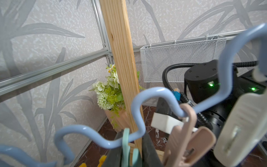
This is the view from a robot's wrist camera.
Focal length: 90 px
Q: At what distance from the camera does the mint-green clip at x=125, y=144 appear?
1. 132 millimeters
2. 36 millimeters
3. 18 millimeters
4. 68 millimeters
A: 4. 68 millimeters
Q: Could you tell me how far to the left or right the mint-green clip at x=125, y=144 is from the fingers? Roughly is fine.
A: 5 millimeters to the left
